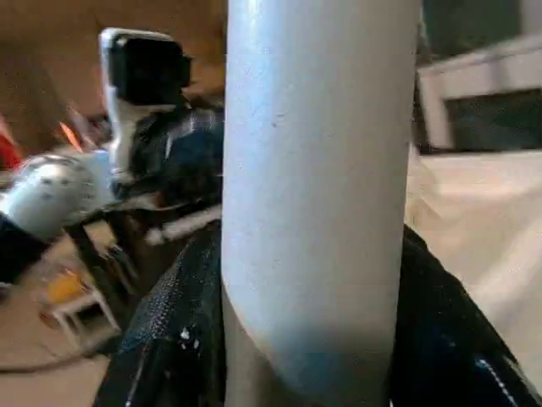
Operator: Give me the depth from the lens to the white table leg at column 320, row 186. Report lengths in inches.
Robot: Roughly 2.5 in from the viewpoint.
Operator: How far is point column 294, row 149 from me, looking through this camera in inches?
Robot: It's 2.5 in away.
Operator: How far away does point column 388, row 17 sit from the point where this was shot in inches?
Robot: That's 2.4 in.
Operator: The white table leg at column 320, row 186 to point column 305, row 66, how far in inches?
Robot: It comes to 0.9 in.
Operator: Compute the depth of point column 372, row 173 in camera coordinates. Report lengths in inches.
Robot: The camera is 2.5 in from point column 372, row 173.
